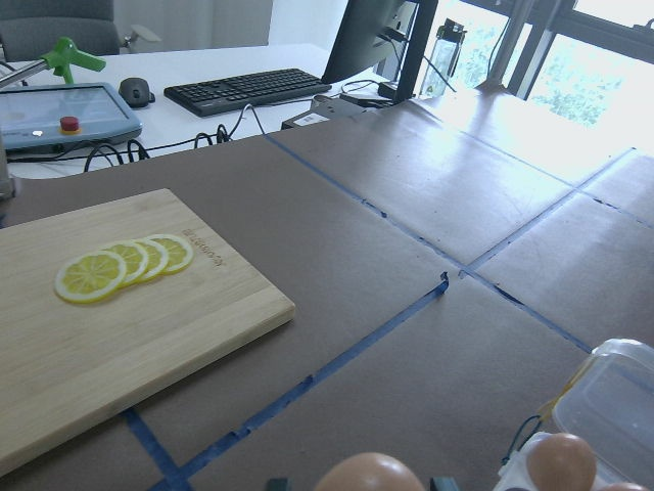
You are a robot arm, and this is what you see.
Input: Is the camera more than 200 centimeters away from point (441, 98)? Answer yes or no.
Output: No
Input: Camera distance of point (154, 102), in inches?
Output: 38.6 inches
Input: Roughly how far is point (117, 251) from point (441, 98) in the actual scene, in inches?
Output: 30.9 inches
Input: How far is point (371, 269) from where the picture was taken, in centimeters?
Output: 52.5 centimeters
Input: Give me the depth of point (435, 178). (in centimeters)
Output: 72.3 centimeters
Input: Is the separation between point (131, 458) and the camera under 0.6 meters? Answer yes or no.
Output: Yes
